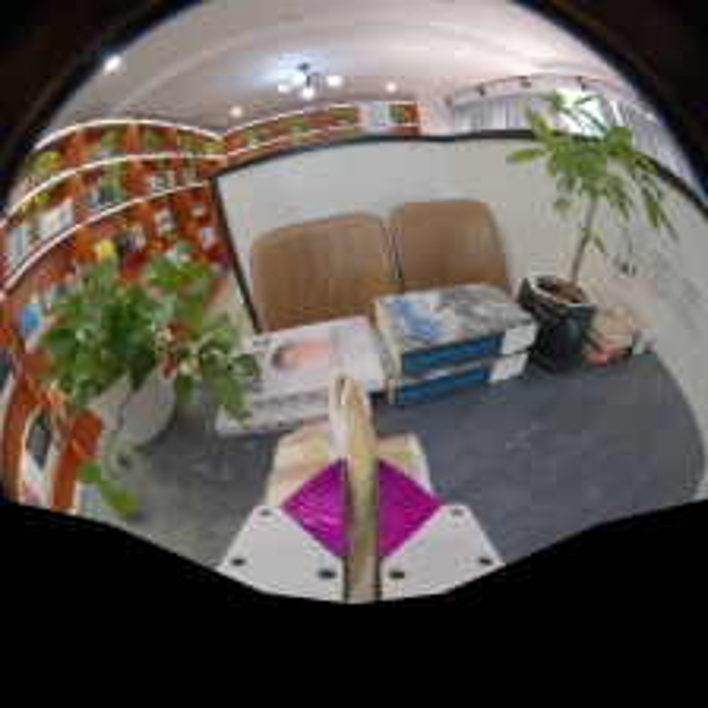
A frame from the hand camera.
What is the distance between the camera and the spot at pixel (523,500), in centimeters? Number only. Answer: 21.9
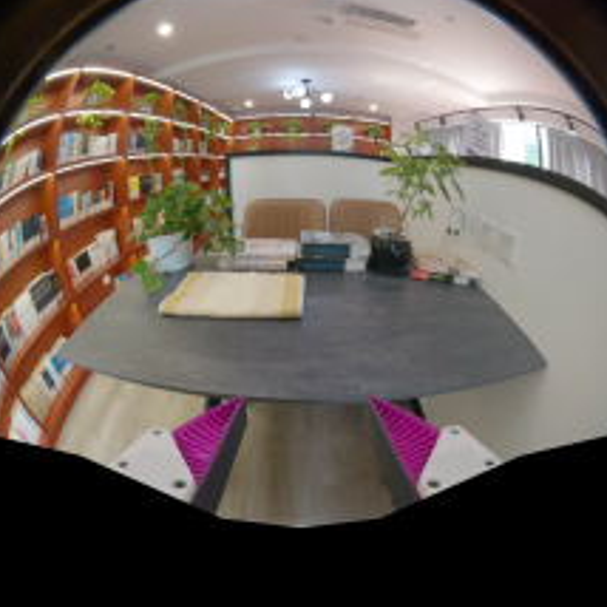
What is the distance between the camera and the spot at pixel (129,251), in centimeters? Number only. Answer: 184.8
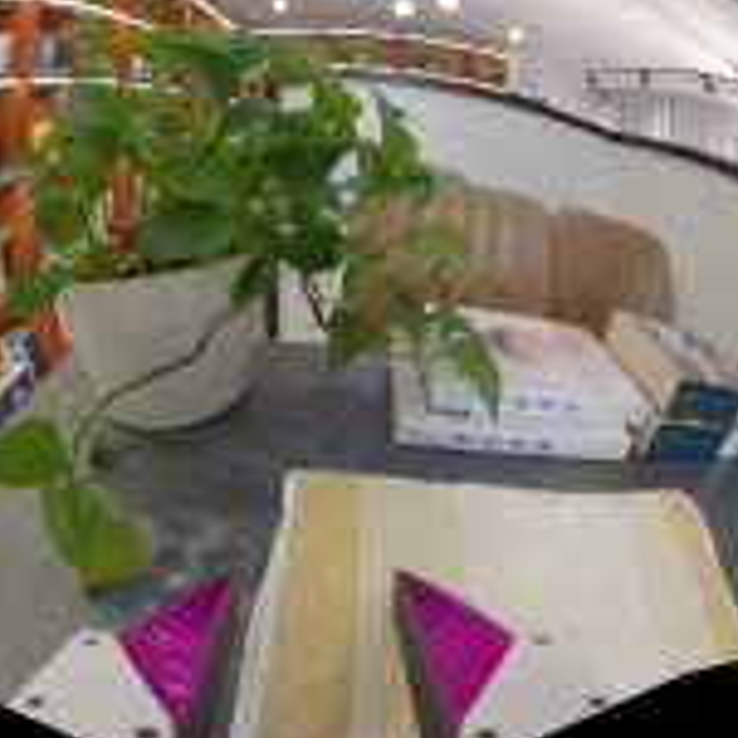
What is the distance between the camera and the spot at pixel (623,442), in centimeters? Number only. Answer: 31.8
